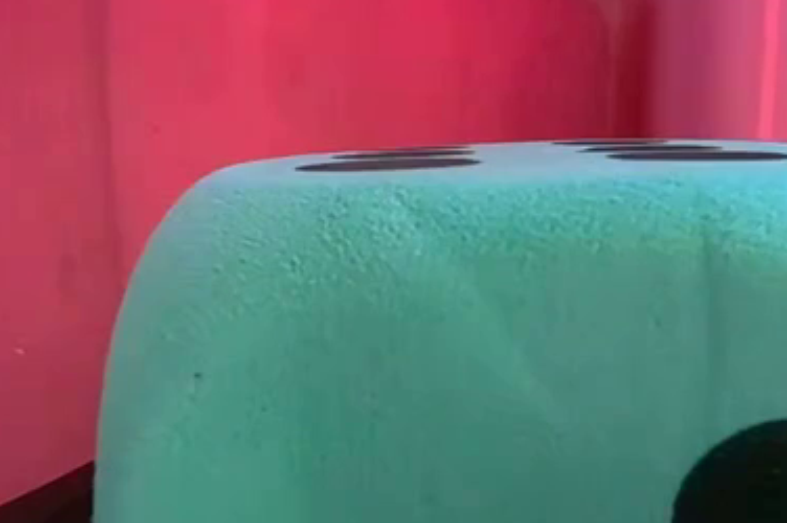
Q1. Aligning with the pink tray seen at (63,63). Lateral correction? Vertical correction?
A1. 0.105 m to the left, 0.051 m up

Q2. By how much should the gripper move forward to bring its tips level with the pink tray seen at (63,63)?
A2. 0.069 m

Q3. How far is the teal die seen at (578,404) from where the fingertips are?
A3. 0.059 m

